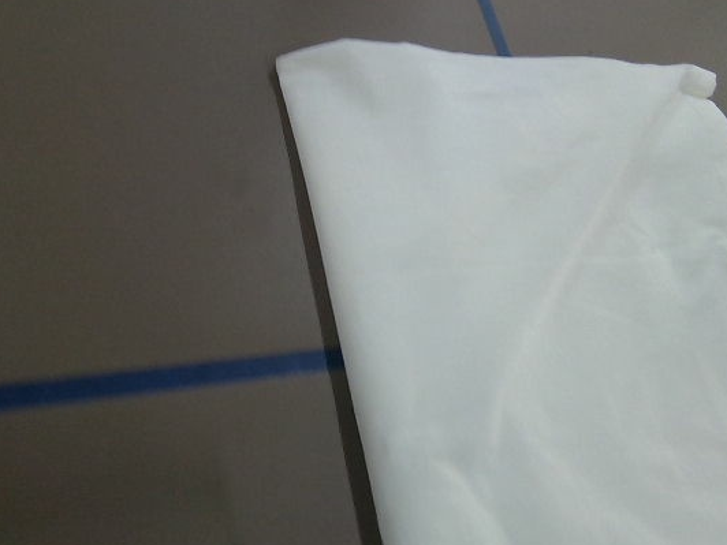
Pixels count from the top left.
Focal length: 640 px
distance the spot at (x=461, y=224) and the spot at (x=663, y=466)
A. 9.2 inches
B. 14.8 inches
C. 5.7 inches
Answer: C. 5.7 inches
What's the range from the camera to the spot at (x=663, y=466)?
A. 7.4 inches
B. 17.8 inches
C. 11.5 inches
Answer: C. 11.5 inches
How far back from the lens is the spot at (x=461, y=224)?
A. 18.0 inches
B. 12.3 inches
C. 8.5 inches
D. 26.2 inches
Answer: B. 12.3 inches
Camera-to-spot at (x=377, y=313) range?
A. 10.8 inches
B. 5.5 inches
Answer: A. 10.8 inches
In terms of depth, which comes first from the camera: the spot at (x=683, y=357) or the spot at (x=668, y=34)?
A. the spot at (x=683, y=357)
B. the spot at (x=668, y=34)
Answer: A. the spot at (x=683, y=357)
